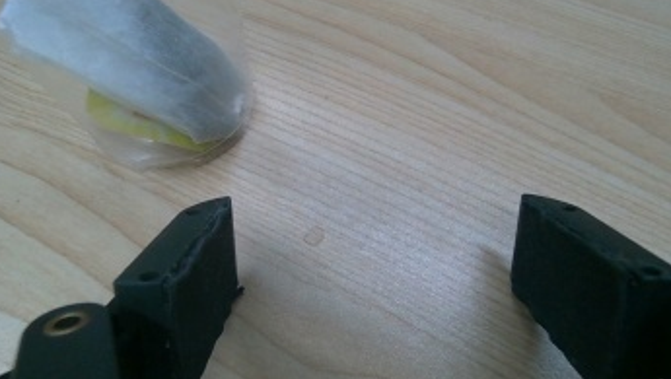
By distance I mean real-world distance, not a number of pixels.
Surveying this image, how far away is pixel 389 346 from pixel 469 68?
9.7cm

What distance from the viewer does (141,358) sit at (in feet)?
0.21

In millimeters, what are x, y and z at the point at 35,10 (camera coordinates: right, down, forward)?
(-61, -36, 85)

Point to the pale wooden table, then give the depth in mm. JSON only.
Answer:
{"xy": [469, 105], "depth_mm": 137}

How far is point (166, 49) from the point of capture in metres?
0.10

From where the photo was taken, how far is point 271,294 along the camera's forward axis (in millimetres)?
105

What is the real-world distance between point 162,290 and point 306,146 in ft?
0.24

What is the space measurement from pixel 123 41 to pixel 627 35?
167mm

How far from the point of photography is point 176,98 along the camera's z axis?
10.7 cm

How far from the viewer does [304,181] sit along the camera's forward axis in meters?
0.12

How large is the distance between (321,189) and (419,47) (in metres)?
0.07

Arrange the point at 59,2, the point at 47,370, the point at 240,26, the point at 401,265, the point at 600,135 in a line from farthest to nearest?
the point at 240,26
the point at 600,135
the point at 401,265
the point at 59,2
the point at 47,370

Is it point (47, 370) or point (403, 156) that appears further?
point (403, 156)

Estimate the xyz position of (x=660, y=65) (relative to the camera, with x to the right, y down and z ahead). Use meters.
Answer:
(0.114, -0.043, 0.146)

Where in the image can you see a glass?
[135, 67]

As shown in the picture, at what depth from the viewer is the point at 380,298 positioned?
0.10 metres

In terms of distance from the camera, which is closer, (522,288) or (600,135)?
(522,288)

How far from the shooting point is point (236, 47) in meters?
0.15

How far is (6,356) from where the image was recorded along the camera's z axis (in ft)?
0.32
